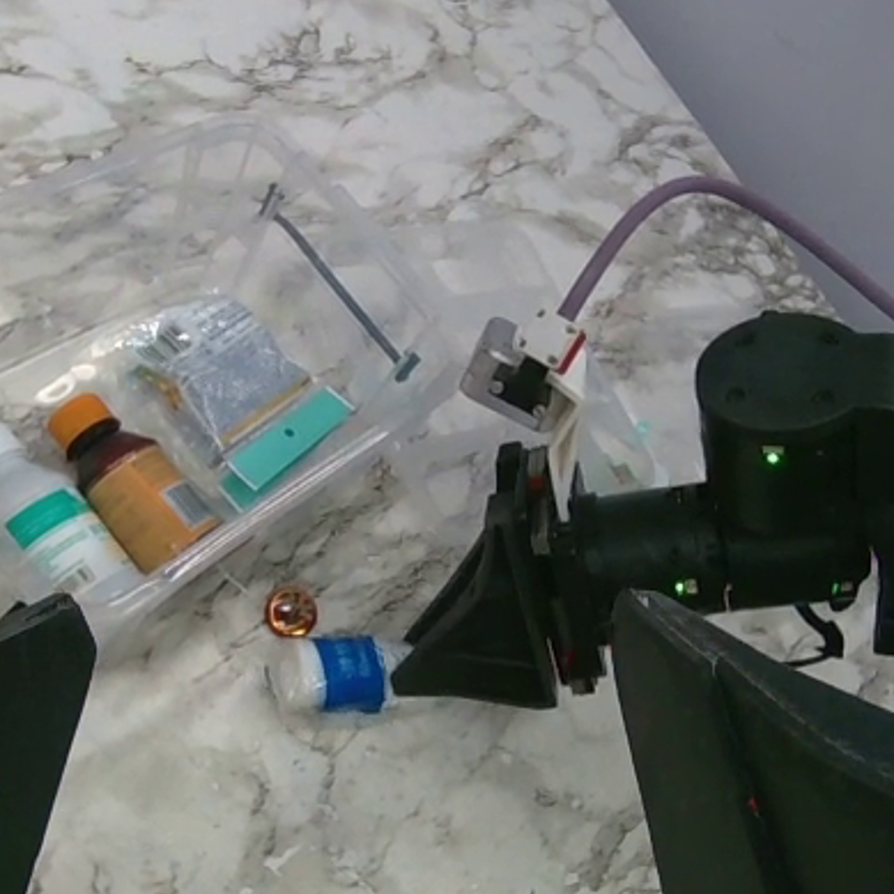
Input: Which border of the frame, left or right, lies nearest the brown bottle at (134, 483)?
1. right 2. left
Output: 2
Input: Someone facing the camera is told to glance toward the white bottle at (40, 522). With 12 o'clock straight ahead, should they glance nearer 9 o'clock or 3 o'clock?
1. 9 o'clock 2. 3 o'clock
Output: 2
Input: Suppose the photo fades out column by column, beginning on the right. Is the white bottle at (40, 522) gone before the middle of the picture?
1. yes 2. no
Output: 2
